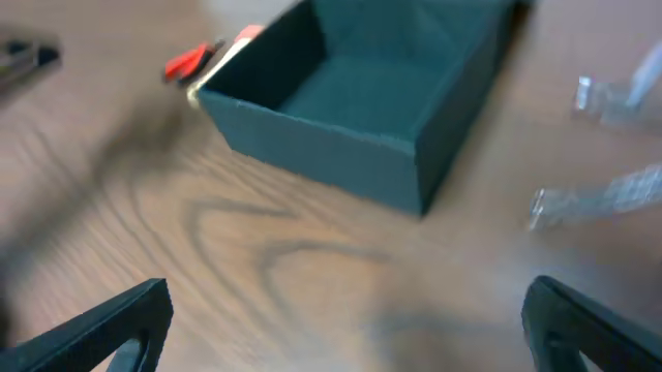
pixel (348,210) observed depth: 27 cm.
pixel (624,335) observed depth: 6 cm.
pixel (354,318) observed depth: 21 cm.
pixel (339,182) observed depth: 27 cm.
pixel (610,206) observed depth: 22 cm.
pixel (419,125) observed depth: 19 cm.
